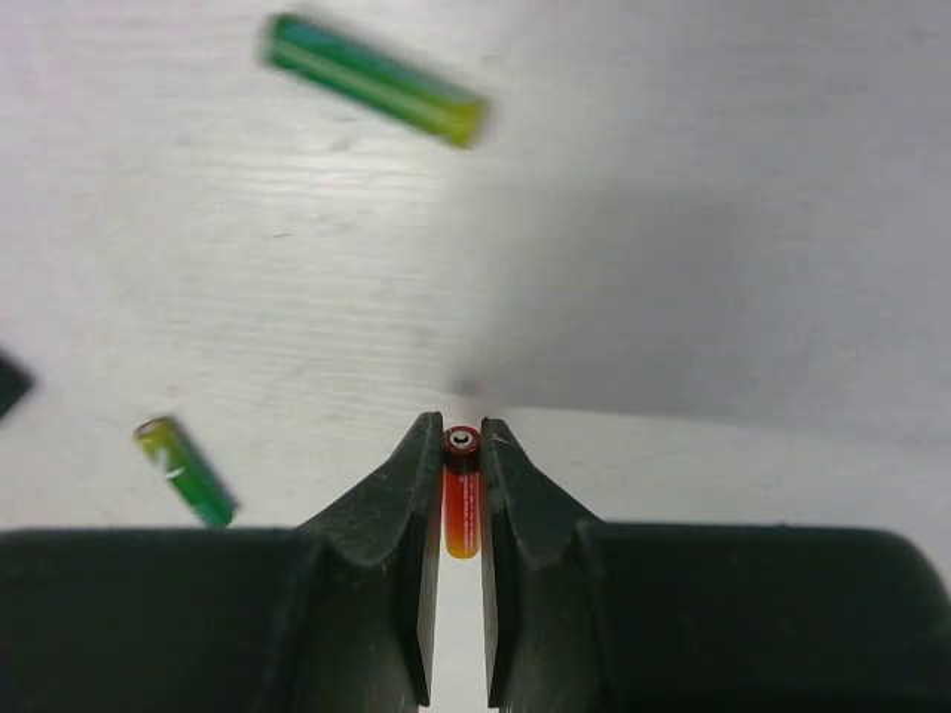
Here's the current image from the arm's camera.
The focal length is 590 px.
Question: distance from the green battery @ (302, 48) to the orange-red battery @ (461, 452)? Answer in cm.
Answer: roughly 9.0 cm

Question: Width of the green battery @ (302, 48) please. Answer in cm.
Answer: roughly 1.0 cm

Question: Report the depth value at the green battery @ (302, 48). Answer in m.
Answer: roughly 0.110 m

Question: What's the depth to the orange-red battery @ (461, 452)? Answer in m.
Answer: roughly 0.136 m

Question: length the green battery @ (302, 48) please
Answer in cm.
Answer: roughly 4.4 cm

